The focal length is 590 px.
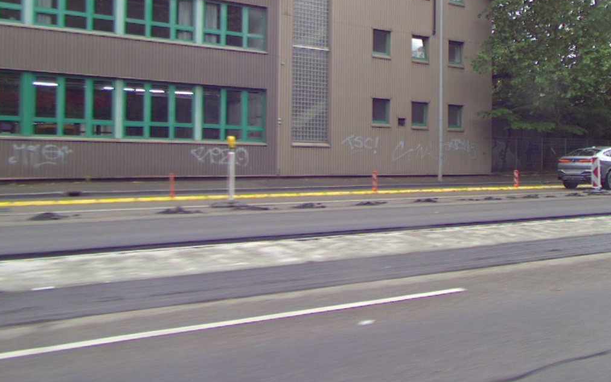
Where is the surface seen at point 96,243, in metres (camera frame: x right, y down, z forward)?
(-3.00, 0.72, 8.61)

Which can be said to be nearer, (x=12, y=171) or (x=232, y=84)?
(x=12, y=171)

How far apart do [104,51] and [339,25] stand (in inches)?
482

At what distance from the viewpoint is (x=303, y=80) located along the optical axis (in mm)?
30300

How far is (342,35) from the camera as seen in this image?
102 feet

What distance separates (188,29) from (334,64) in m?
7.95

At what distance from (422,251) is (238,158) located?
20.3 m

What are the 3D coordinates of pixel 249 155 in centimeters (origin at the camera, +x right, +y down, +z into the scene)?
(-274, -170, 2880)

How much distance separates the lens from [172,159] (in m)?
26.8

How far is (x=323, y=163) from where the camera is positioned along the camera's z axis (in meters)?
30.9

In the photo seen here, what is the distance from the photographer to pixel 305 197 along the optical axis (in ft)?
52.7

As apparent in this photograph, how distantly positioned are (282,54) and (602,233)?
20.8m

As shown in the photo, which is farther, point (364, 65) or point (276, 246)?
point (364, 65)

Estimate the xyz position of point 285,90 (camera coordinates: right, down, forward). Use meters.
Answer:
(-1.03, -4.80, 29.50)

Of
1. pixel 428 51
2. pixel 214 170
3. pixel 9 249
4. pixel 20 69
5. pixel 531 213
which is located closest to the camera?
pixel 9 249

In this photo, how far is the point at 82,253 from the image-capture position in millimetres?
8312

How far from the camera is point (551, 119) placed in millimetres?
34879

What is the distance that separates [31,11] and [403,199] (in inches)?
686

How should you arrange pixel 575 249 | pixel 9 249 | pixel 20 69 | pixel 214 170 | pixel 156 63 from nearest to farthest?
pixel 9 249 → pixel 575 249 → pixel 20 69 → pixel 156 63 → pixel 214 170

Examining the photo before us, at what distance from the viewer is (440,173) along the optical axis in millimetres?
33559

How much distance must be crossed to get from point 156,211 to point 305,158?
1870cm

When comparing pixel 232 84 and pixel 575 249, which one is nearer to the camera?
pixel 575 249

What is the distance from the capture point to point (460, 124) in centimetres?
3582
